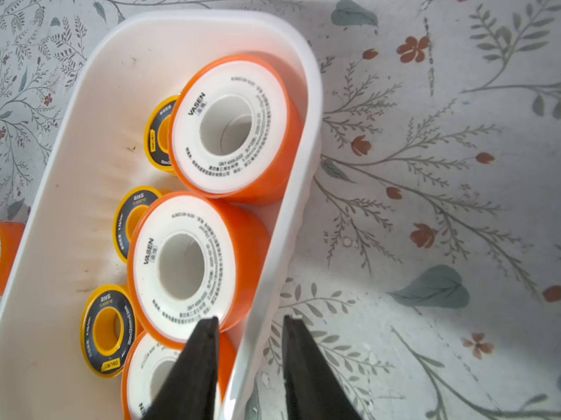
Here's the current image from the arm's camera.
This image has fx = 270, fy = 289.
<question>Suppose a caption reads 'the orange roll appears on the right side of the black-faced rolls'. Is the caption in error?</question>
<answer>no</answer>
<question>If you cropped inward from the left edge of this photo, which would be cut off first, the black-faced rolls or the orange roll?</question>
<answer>the black-faced rolls</answer>
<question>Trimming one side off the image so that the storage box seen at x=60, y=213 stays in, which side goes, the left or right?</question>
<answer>right</answer>
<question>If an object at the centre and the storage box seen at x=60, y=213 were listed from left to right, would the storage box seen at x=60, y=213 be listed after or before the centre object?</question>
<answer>before</answer>
